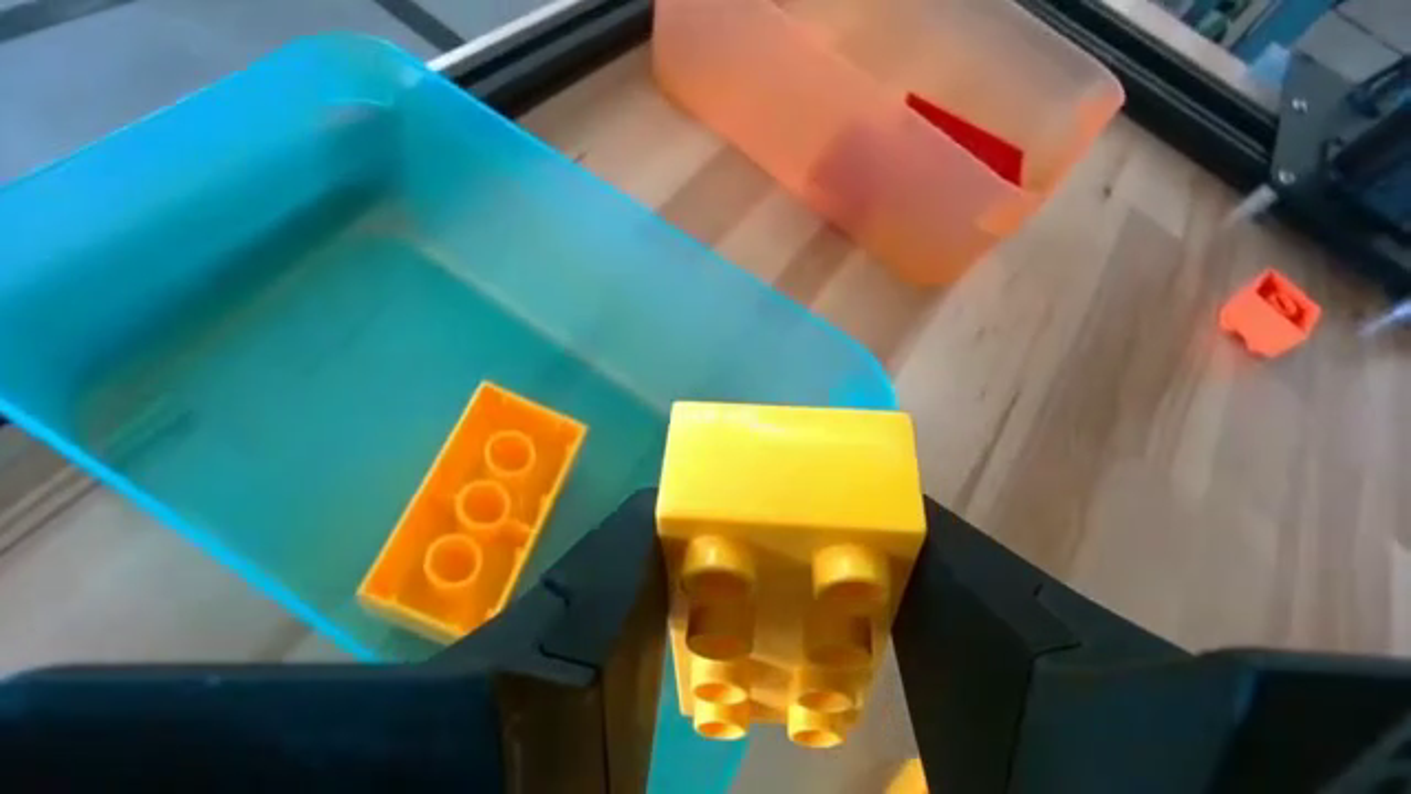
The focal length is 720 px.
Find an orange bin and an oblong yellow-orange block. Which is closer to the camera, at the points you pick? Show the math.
Orange bin: pixel (885, 122), depth ≈ 26.2 cm
Oblong yellow-orange block: pixel (477, 526), depth ≈ 18.0 cm
Comparison: 18.0 < 26.2
Closer to the camera: oblong yellow-orange block
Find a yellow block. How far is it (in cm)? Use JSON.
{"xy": [788, 561], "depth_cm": 8.7}
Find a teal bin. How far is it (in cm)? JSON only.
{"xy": [263, 243], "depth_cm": 21.0}
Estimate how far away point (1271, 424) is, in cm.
33.1
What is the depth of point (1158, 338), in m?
0.340
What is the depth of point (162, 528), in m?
0.180
